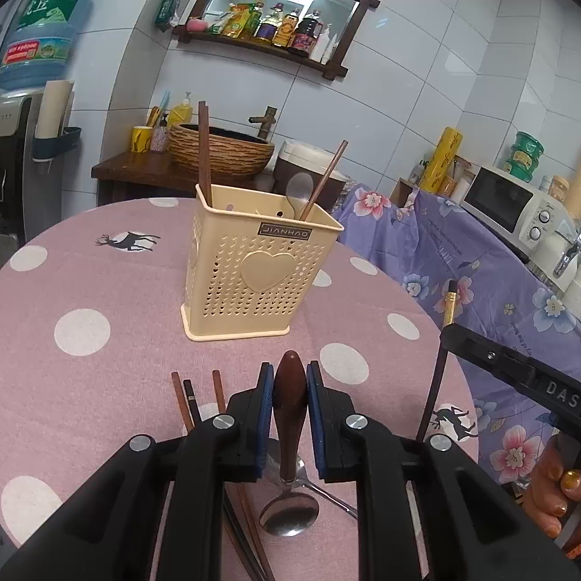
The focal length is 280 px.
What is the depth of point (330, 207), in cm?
86.9
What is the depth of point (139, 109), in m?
0.776
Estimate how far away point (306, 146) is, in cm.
75.2
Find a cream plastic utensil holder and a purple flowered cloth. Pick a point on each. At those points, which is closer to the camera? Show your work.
Cream plastic utensil holder: at (253, 261), depth: about 24.9 cm
Purple flowered cloth: at (427, 242), depth: about 102.6 cm
Depths: 24.9 < 102.6
Closer: cream plastic utensil holder
